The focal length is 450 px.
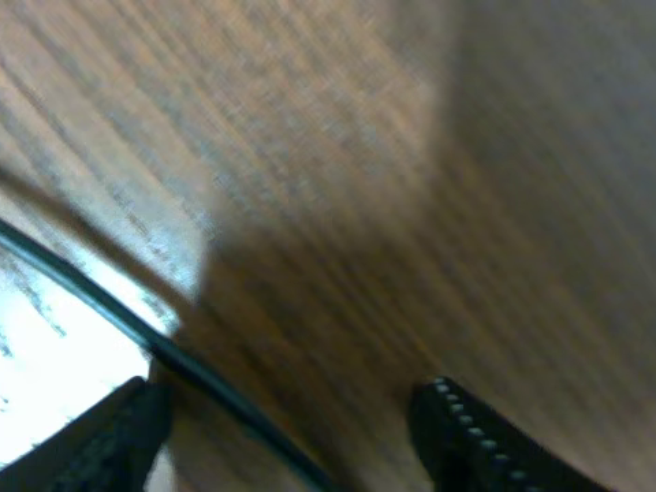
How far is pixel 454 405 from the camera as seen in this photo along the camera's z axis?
84 millimetres

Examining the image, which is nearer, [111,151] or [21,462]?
[21,462]

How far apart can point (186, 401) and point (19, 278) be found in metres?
0.046

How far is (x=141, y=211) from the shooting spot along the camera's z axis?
0.307 feet

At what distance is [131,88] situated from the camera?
0.091 metres

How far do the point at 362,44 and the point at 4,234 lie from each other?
0.086m

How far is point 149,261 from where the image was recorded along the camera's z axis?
95 millimetres

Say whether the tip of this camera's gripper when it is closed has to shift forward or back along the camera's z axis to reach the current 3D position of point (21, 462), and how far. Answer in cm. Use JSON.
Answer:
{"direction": "back", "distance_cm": 3.8}

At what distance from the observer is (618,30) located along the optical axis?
0.329ft

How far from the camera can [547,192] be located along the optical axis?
103 mm

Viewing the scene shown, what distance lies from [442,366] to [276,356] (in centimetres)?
3.8

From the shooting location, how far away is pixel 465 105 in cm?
9.9

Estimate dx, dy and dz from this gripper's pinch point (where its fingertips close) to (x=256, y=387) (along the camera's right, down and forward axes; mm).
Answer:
(-8, -2, 5)

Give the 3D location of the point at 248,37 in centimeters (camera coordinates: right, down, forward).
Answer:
(-1.7, -4.4, 9.2)

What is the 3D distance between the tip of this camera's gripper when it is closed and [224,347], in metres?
0.018

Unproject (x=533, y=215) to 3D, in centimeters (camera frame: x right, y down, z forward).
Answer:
(4.6, -0.7, 10.3)

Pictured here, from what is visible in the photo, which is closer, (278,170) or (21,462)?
(21,462)

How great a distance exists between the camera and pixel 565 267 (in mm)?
105

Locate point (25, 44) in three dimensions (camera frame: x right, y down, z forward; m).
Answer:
(-0.063, -0.042, 0.087)

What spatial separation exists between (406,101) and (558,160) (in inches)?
1.43

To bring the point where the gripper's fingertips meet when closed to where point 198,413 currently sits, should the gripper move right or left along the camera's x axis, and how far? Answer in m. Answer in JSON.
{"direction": "left", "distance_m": 0.021}

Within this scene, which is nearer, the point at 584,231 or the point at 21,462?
the point at 21,462

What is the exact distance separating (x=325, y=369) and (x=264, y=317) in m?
0.018

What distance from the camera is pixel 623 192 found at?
10.4 cm

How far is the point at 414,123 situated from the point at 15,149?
8.6cm
